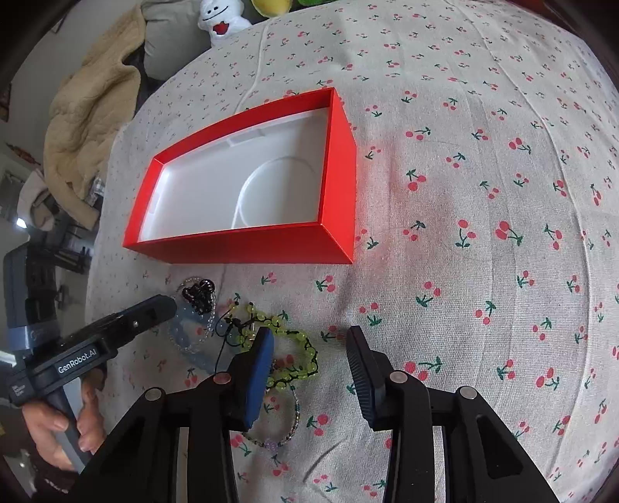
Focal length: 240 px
Question: Estimate the true distance between pixel <152, 282> and pixel <353, 223>.
Answer: around 7.9 inches

Question: Which sits further from the lens, pixel <152, 282> or pixel <353, 223>?
Answer: pixel <152, 282>

Question: If I'm looking through this camera, how far away is pixel <209, 339>?
Answer: around 6.4 inches

Question: Compared with pixel <336, 345>, is pixel <376, 135> closer to the camera? Write 1 for yes and 0 for no.
Answer: 0

Question: Please report the distance between the lens and pixel <502, 232>.
Answer: around 3.9 inches

Question: Tell me the distance from the camera to pixel <514, 303>.
Answer: around 3.5 inches

Question: Give an estimate of the distance between pixel <209, 339> and pixel <336, 345>.
Answer: around 3.9 inches

